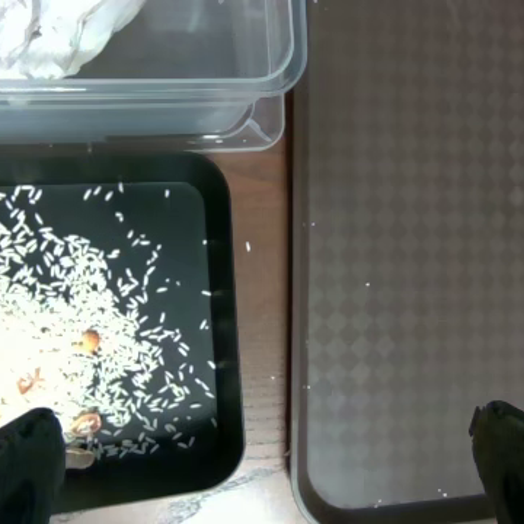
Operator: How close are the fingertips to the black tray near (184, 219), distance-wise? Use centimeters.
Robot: 21.4 cm
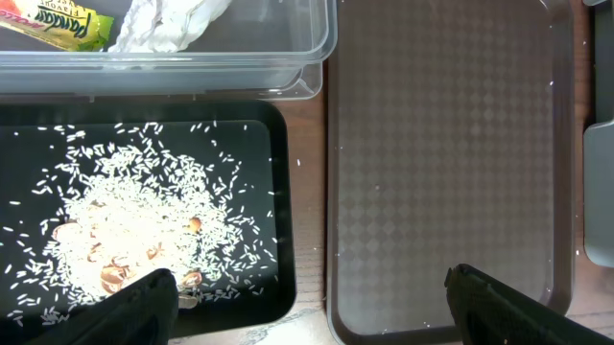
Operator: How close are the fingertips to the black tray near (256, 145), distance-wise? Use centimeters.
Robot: 21.4 cm
